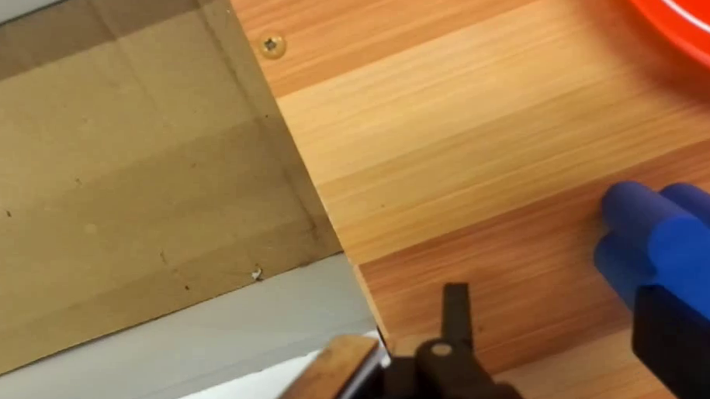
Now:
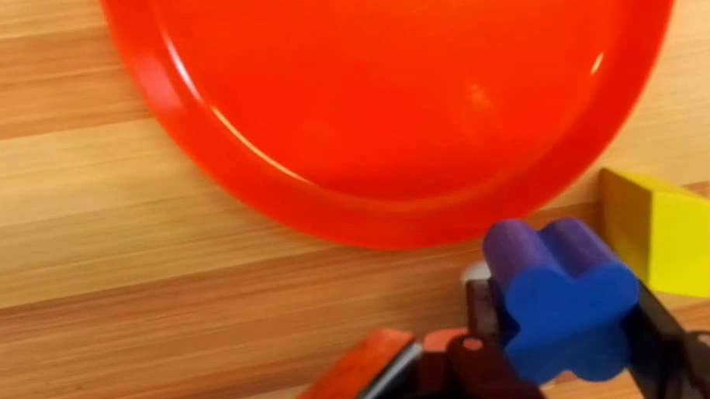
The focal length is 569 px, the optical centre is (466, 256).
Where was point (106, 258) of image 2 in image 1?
[508, 174]
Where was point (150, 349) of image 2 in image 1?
[550, 275]
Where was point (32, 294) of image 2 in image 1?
[435, 228]
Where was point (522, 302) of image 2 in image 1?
moved
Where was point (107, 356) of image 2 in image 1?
[507, 289]
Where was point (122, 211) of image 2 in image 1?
[526, 114]
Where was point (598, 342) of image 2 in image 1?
moved
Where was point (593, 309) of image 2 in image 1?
moved
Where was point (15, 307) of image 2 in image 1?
[419, 245]
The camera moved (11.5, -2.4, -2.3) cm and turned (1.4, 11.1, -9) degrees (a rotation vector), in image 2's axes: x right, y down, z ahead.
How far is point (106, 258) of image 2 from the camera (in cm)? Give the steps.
Same point in image 1: (508, 174)
Lens distortion: small
Without the rotation = (508, 174) rotated by (-1.4, -11.1, 9) degrees = (409, 187)
Disparity in x = 409 - 106 = 303 px
Pixels from centre = 409 - 466 = -57 px
Depth = (focal length · move right - pixels from centre · move ahead) / disparity = (569 · 11.5 - (-57) · (-2.3)) / 303 = (6543.5 - 131.1) / 303 = 6412.4 / 303 = 21.2 cm
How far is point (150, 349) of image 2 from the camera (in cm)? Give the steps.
Same point in image 1: (550, 275)
Lens distortion: small
Without the rotation = (550, 275) rotated by (-1.4, -11.1, 9) degrees = (435, 293)
Disparity in x = 435 - 150 = 285 px
Pixels from centre = 435 - 466 = -31 px
Depth = (focal length · move right - pixels from centre · move ahead) / disparity = (569 · 11.5 - (-31) · (-2.3)) / 285 = (6543.5 - 71.3) / 285 = 6472.2 / 285 = 22.7 cm
